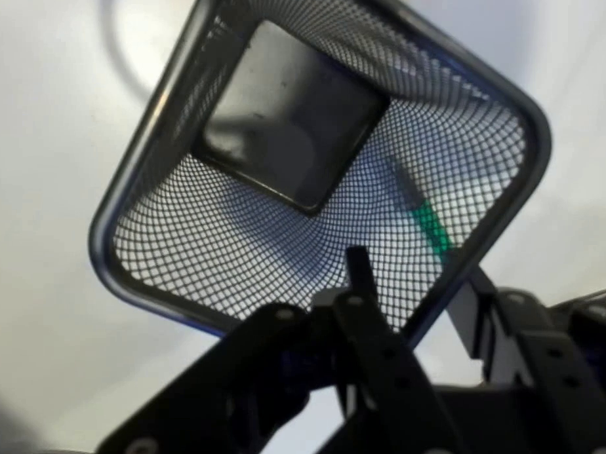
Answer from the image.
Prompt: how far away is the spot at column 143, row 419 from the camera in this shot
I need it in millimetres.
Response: 88 mm

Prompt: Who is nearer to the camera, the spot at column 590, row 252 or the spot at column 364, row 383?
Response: the spot at column 364, row 383

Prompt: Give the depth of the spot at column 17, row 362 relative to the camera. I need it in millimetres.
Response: 259 mm

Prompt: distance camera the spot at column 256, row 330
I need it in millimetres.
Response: 114 mm

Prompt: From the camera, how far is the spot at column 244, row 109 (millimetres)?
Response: 220 mm

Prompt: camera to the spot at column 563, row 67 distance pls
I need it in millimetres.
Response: 233 mm

